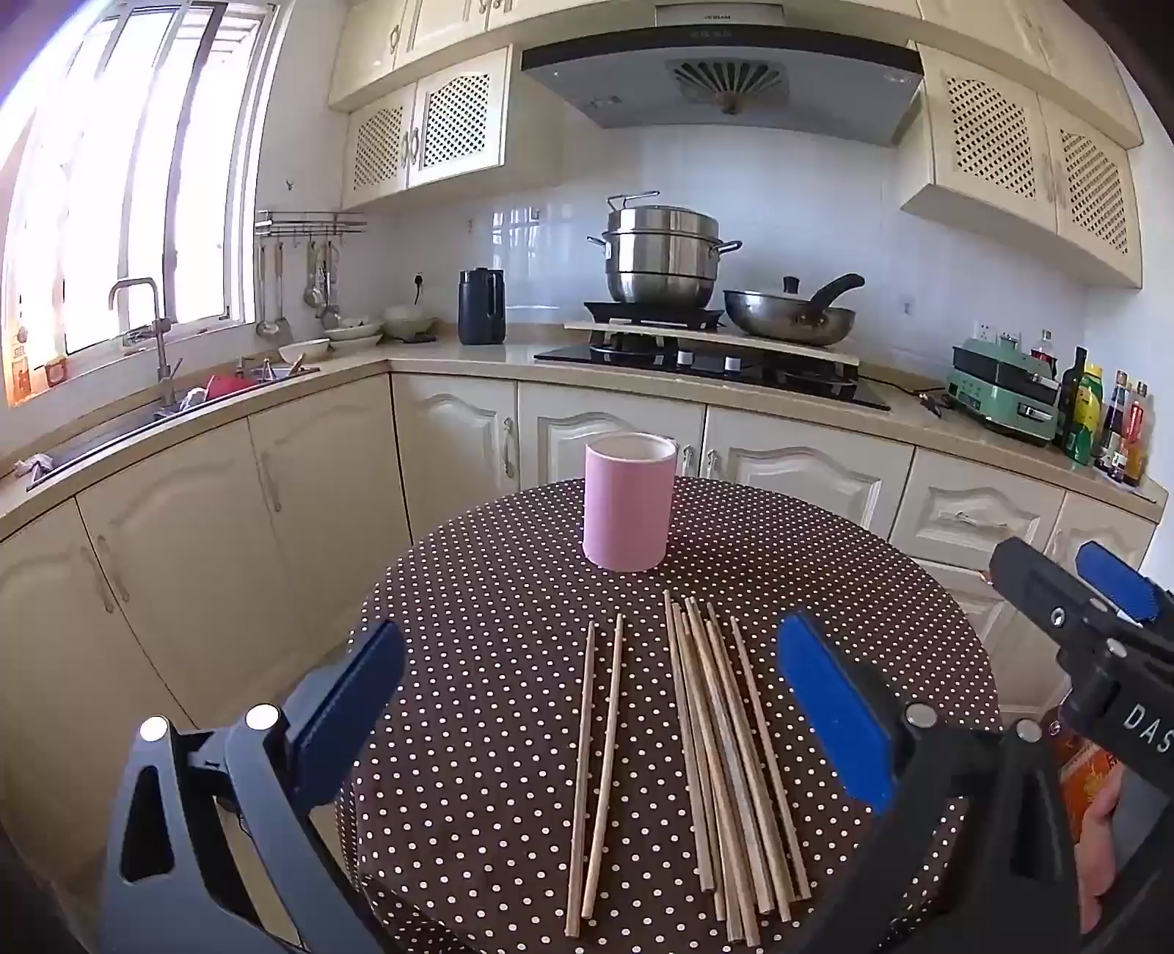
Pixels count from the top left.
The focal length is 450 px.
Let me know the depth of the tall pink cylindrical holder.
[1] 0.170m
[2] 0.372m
2

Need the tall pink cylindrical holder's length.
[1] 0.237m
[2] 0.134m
2

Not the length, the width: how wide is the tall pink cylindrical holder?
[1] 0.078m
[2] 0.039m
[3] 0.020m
1

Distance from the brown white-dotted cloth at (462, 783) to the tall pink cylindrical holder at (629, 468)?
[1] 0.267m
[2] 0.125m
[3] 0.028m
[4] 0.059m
1

